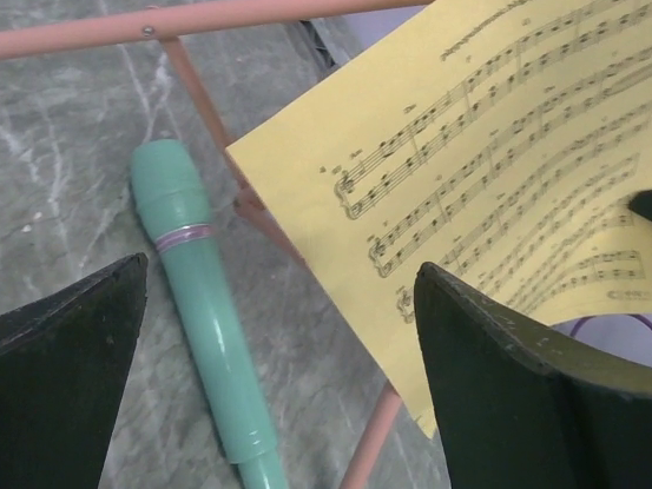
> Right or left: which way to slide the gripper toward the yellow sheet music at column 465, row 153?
right
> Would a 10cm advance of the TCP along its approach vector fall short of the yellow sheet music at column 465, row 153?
no
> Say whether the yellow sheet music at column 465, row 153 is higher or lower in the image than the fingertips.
higher
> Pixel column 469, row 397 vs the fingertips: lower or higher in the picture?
lower
